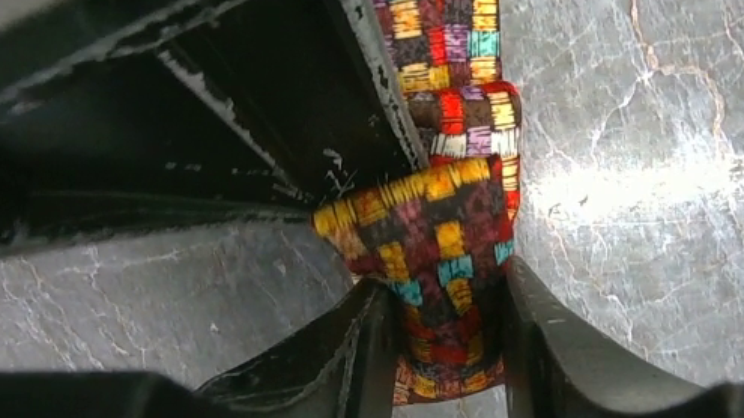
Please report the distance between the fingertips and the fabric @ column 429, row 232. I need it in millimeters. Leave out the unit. 35
